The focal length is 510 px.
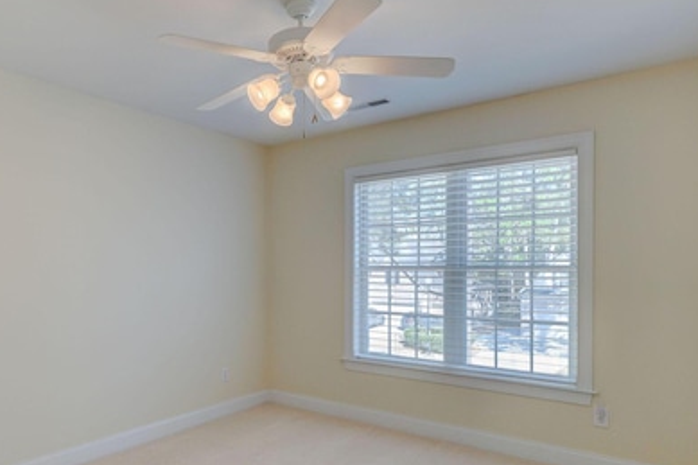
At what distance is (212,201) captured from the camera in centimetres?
404

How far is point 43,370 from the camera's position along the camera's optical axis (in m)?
2.73

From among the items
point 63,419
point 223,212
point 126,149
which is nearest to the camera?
point 63,419

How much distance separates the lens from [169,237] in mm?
3625

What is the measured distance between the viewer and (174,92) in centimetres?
313

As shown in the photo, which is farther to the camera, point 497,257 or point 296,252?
point 296,252

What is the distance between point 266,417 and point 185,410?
687 mm

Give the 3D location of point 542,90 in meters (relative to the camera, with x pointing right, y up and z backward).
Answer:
(1.16, 0.87, -3.52)

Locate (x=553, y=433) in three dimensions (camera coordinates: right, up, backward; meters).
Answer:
(1.25, -1.28, -3.35)

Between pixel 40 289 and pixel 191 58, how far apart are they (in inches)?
63.1

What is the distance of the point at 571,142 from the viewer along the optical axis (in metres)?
3.41

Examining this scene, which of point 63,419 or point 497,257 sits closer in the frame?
point 63,419

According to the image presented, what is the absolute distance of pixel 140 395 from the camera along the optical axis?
3.31 metres

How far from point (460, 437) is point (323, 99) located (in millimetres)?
2631

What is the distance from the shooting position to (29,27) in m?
2.21

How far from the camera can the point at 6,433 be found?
251 centimetres

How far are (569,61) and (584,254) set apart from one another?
3.63 ft

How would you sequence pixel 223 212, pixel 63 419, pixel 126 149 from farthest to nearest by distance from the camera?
pixel 223 212 → pixel 126 149 → pixel 63 419

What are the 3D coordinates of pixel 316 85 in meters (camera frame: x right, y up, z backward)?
(-0.14, 0.54, -1.95)

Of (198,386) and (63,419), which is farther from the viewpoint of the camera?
(198,386)

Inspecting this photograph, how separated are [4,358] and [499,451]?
3.17 metres

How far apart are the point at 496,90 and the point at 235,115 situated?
1.73 meters

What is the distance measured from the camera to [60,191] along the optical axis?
2.89 metres
